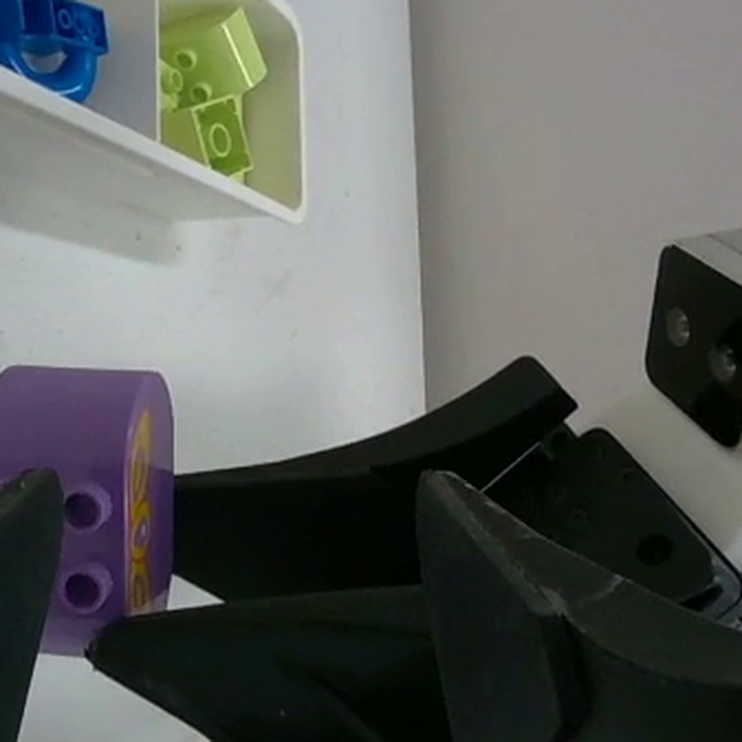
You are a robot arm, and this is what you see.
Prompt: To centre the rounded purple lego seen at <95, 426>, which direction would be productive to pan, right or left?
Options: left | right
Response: left

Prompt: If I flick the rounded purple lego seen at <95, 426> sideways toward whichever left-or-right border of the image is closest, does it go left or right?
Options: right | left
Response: left

